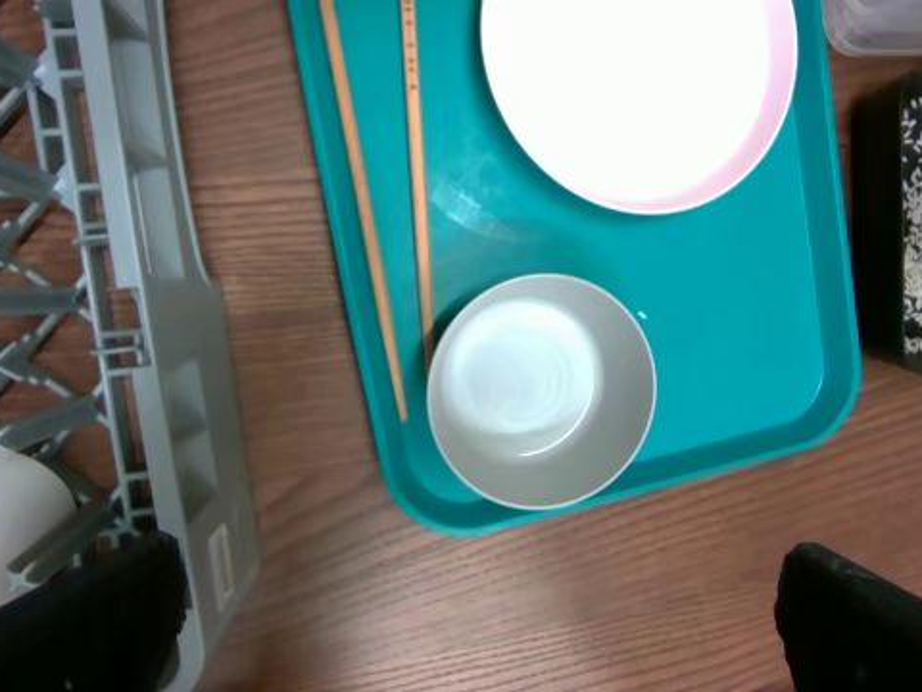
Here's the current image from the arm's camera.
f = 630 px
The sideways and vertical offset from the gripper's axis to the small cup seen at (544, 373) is 35 mm to the right and 99 mm down.
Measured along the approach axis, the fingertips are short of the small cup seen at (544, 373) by 245 mm.
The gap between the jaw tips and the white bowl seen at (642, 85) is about 332 mm.
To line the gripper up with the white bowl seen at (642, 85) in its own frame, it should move 91 mm to the right and 50 mm up.
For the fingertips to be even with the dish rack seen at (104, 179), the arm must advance 153 mm.
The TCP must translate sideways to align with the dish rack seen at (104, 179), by 135 mm to the left.
